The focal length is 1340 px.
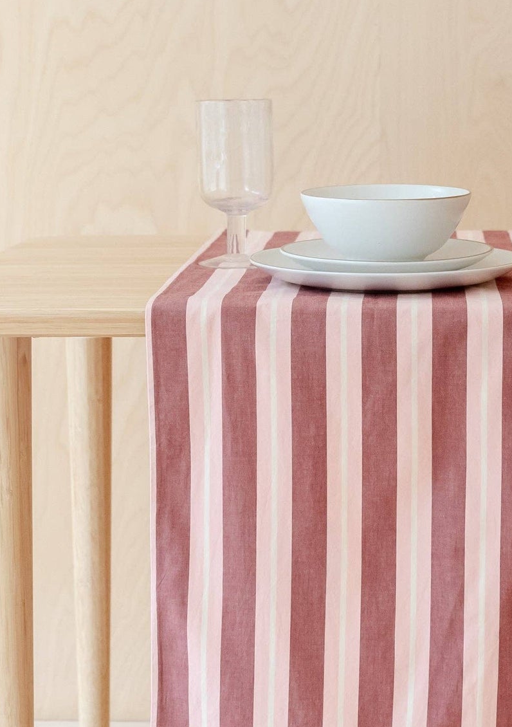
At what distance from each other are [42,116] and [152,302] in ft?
2.41

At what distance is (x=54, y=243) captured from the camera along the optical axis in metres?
1.35

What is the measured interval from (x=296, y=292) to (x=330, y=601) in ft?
0.78

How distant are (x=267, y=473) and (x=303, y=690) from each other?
6.9 inches

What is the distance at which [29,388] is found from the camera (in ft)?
3.43

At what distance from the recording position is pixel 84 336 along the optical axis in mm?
1047

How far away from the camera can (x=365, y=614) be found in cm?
101

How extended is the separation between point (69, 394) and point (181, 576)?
0.41 metres

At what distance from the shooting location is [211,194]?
1137mm

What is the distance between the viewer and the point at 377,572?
101 centimetres

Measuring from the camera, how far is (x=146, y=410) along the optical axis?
1.69 metres

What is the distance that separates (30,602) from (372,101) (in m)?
0.82

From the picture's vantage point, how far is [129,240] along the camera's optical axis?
1.38m

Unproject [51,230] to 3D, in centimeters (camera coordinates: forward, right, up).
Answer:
(167, -25, 16)

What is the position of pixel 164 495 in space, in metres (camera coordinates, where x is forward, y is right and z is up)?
(1.01, -0.07, -0.10)

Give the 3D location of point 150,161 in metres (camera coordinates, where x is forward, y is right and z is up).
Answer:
(1.65, -0.13, 0.24)

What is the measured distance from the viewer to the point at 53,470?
1.73m

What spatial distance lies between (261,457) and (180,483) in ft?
0.22

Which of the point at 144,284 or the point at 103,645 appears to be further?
the point at 103,645

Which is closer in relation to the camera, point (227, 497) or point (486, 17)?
point (227, 497)
